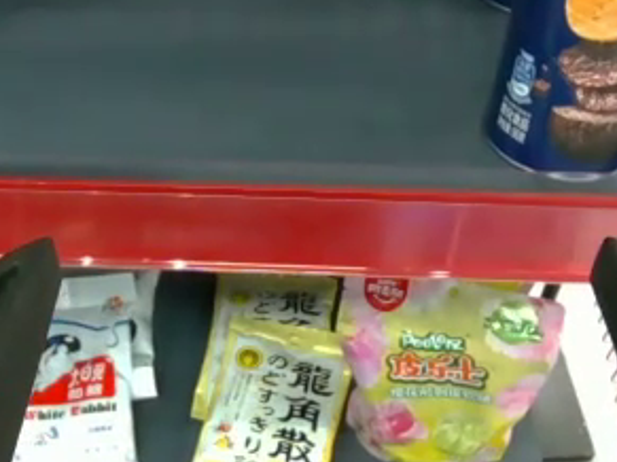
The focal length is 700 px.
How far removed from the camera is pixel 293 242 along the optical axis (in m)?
0.303

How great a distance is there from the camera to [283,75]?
0.358 m

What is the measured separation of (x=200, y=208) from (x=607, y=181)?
0.174 metres

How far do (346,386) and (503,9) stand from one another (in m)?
0.419

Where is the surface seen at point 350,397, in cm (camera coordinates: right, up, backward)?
(4.0, -16.3, -67.0)

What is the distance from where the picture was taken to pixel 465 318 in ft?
1.895

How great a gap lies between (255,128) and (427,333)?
31.4 centimetres

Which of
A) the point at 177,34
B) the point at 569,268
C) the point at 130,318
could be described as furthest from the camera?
the point at 130,318

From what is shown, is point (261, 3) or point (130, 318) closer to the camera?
point (261, 3)

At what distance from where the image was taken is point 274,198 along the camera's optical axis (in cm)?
29.7

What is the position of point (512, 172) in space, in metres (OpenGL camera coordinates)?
(0.087, 0.024, -0.305)

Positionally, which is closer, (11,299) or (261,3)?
(11,299)

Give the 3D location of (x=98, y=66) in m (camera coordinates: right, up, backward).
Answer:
(-0.110, 0.085, -0.363)

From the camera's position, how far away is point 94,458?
64.0 cm

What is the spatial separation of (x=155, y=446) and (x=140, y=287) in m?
0.187

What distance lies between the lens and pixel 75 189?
29.6 cm

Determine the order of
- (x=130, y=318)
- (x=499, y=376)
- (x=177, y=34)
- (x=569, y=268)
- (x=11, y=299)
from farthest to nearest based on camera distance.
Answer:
1. (x=130, y=318)
2. (x=499, y=376)
3. (x=177, y=34)
4. (x=569, y=268)
5. (x=11, y=299)

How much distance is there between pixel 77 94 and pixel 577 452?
3.948 ft

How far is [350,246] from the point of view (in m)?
0.305

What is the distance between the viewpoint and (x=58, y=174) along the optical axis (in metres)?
0.303

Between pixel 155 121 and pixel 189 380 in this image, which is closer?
pixel 155 121

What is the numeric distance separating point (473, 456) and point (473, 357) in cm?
14.2

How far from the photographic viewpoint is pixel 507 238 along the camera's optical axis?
0.307 meters
